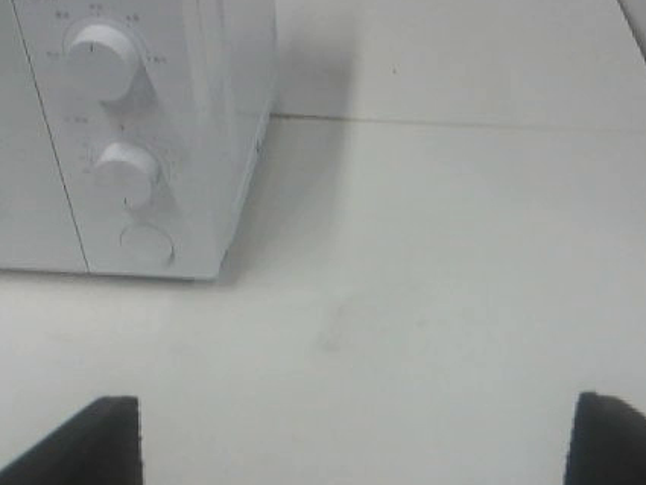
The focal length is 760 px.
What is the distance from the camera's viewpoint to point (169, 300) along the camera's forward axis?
550 millimetres

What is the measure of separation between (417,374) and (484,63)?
437 mm

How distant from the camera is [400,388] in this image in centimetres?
48.4

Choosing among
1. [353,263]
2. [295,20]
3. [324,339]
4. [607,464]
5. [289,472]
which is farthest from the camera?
[295,20]

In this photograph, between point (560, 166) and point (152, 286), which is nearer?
point (152, 286)

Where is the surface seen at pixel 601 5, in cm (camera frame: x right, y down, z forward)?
(33.8, -28.8, 91.9)

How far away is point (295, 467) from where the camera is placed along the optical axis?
1.451 ft

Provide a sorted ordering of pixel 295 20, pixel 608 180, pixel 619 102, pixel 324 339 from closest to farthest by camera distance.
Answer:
pixel 324 339 < pixel 608 180 < pixel 619 102 < pixel 295 20

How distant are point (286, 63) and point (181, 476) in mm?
499

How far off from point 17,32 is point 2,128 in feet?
0.23

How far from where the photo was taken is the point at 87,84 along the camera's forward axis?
1.413 ft

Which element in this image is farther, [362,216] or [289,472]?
[362,216]

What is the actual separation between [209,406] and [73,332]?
12.0cm

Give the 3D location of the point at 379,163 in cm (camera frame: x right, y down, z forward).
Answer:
(5.0, -7.1, 67.7)

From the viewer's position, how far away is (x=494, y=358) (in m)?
0.50

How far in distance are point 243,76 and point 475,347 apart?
10.37 inches

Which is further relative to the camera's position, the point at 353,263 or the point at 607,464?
the point at 353,263

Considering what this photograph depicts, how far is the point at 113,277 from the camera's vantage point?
0.57m

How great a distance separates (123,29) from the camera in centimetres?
42.5

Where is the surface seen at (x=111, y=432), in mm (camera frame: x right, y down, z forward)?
(-29, 26, 106)

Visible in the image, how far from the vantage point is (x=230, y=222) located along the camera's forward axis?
55.9 centimetres

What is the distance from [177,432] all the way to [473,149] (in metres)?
0.38

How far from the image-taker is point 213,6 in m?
0.48
